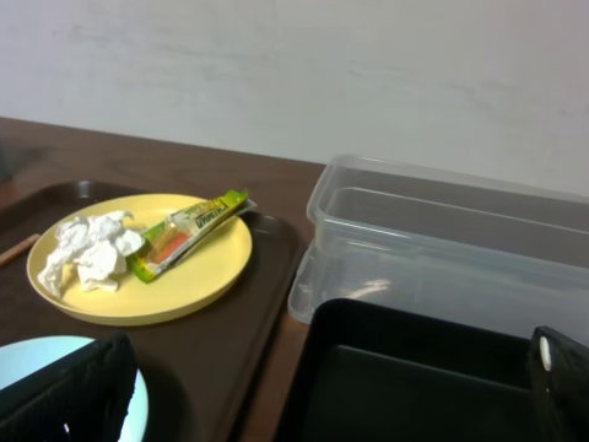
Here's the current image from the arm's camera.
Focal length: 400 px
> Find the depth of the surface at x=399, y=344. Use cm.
Somewhere near 29.4 centimetres.
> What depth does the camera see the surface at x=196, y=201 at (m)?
That's 0.437 metres.
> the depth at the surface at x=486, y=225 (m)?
I'd say 0.380 metres.
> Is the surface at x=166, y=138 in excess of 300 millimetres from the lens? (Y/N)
Y.
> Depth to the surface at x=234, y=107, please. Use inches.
About 23.4 inches.
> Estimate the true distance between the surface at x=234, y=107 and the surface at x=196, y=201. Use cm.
approx 21.6 centimetres
